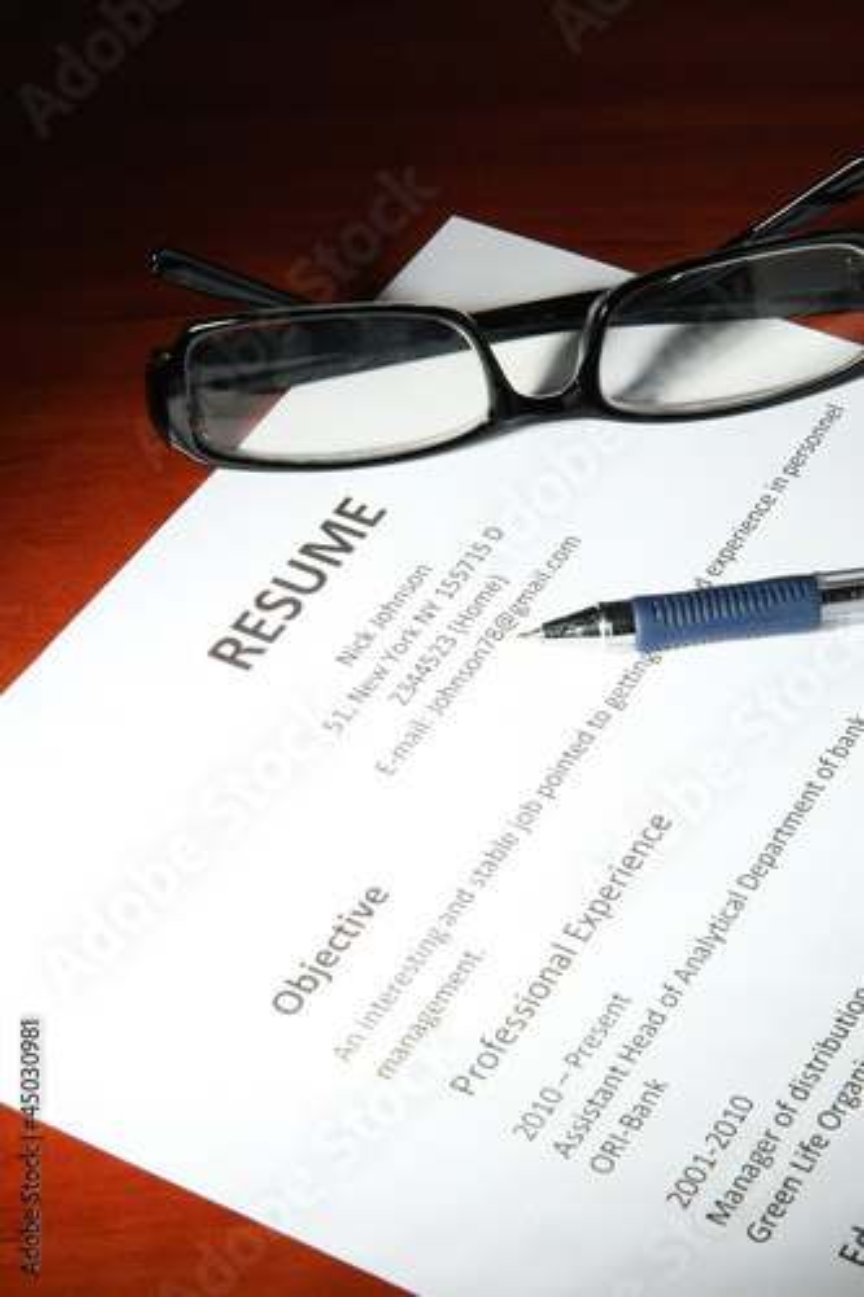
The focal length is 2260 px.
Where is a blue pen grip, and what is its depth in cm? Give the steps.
Location: (727, 613)
Edges: (636, 623), (821, 600)
Size in the image = sqrt((821 - 636)^2 + (623 - 600)^2) = 186 px
Physical size ≈ 3.1 cm
Depth = focal length * physical size / size in the image = 2260 * 3.1 / 186 = 37.7 cm
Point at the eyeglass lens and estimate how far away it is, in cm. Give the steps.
Location: (336, 387)
Edges: (190, 392), (486, 380)
Size in the image = sqrt((486 - 190)^2 + (392 - 380)^2) = 296 px
Physical size ≈ 5.4 cm
Depth = focal length * physical size / size in the image = 2260 * 5.4 / 296 = 41.2 cm
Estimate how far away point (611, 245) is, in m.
0.431
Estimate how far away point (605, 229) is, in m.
0.433
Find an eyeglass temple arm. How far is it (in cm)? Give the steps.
Location: (219, 281)
Edges: (151, 260), (310, 304)
Size in the image = sqrt((310 - 151)^2 + (304 - 260)^2) = 165 px
Physical size ≈ 2.9 cm
Depth = focal length * physical size / size in the image = 2260 * 2.9 / 165 = 39.7 cm
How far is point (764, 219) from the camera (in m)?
0.420
